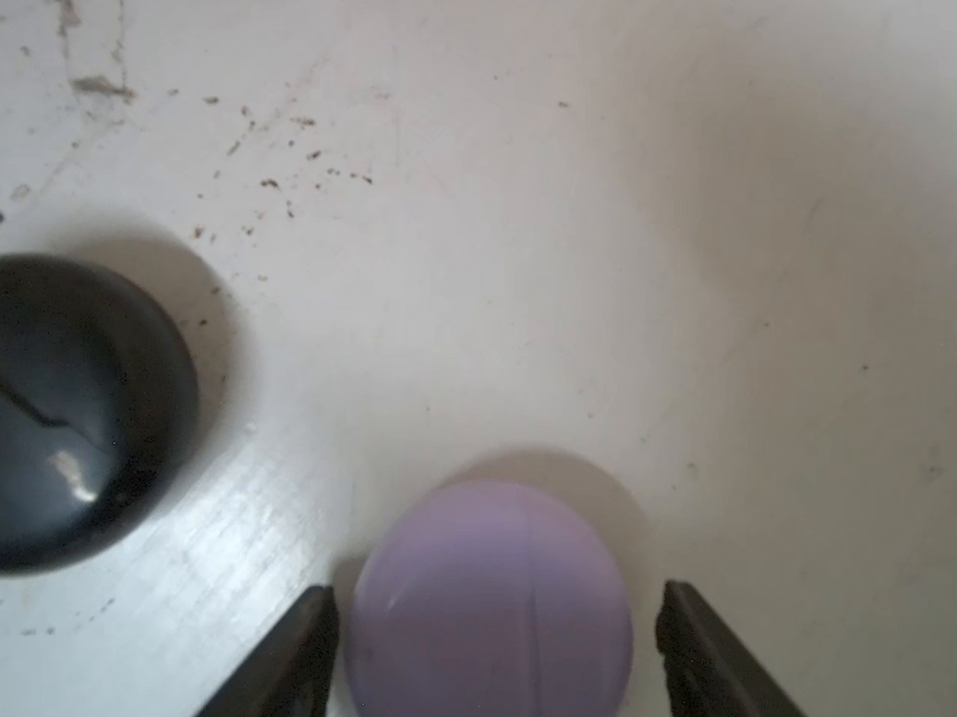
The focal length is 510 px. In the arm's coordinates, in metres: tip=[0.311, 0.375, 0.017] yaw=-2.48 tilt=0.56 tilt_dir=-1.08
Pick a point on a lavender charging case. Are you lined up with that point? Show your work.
Lavender charging case: at (488, 639)
Spot straight below the gripper: (492, 614)
Error right in the image ≈ -0.002 m
Error up in the image ≈ 0.002 m
Image right, in the arm's axes = (cos(yaw), sin(yaw)) = (cos(-2.48), sin(-2.48)) = (-0.789, -0.614)
Image up, in the arm's axes = (-sin(yaw), cos(yaw)) = (0.614, -0.789)
Move = error right * image right + error up * image up = -0.002 * (-0.789, -0.614) + 0.002 * (0.614, -0.789) = (0.003, 0.000) m
Target = tip + move = (0.311, 0.375) + (0.003, 0.000) = (0.314, 0.375) m
Distance to move = sqrt(0.003^2 + 0.000^2) = 0.003 m
Lined up (within 0.02 m)? 0.003 < 0.02, so yes
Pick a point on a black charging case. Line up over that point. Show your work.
Black charging case: at (20, 410)
Spot straight below the gripper: (492, 614)
Error right in the image ≈ -0.074 m
Error up in the image ≈ 0.037 m
Image right, in the arm's axes = (cos(yaw), sin(yaw)) = (cos(-2.48), sin(-2.48)) = (-0.789, -0.614)
Image up, in the arm's axes = (-sin(yaw), cos(yaw)) = (0.614, -0.789)
Move = error right * image right + error up * image up = -0.074 * (-0.789, -0.614) + 0.037 * (0.614, -0.789) = (0.081, 0.016) m
Target = tip + move = (0.311, 0.375) + (0.081, 0.016) = (0.392, 0.391) m
Distance to move = sqrt(0.081^2 + 0.016^2) = 0.083 m
Lined up to begin with (within 0.02 m)? 0.083 >= 0.02, so no
